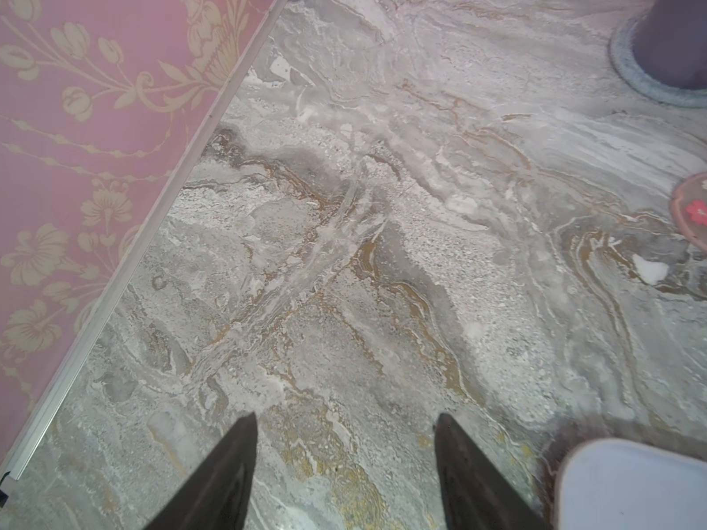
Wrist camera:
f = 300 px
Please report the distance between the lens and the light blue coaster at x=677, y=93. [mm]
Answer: 242 millimetres
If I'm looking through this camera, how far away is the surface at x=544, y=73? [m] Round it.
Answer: 0.27 metres
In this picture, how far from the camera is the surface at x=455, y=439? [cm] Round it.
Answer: 8 centimetres
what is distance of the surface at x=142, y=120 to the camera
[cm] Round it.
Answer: 30 centimetres
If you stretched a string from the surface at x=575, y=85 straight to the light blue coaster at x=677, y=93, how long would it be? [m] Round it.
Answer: 0.07 metres
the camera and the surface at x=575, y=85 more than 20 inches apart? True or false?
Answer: false
